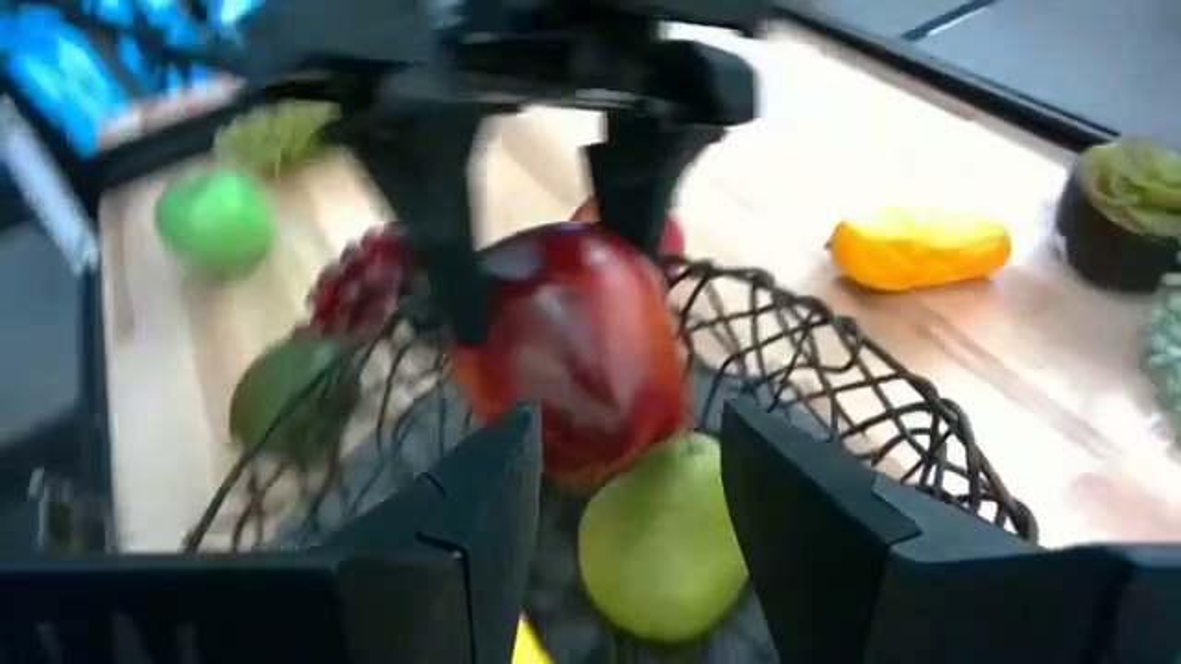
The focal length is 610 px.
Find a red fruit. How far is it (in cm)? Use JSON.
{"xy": [580, 351], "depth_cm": 17.3}
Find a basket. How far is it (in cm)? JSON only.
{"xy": [777, 351], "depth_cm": 39.2}
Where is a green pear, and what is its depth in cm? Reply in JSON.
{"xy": [661, 565], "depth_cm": 23.0}
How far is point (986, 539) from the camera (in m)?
0.061
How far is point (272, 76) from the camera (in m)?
0.140
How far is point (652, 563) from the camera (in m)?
0.230
